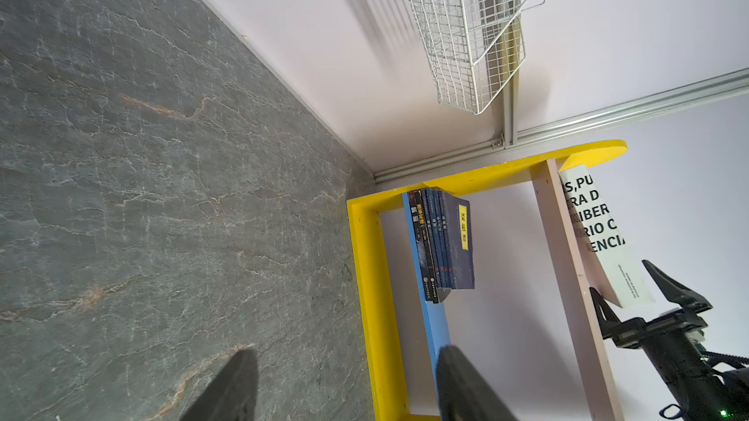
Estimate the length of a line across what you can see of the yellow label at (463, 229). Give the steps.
Actual span ≈ 9.1 cm
Edges: (462, 205), (465, 249)
Span in the image = √((465 − 462)² + (249 − 205)²) = 44 px
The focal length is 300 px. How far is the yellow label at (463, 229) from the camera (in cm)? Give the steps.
Distance from the camera = focal length × actual span ÷ span in the image = 300 × 9.1 ÷ 44 = 62.0 cm
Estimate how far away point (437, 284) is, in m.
0.57
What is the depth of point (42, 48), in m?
0.24
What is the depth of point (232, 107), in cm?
42.1
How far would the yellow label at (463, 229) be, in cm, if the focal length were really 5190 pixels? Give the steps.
Distance from the camera = focal length × actual span ÷ span in the image = 5190 × 9.1 ÷ 44 = 1073.4 cm
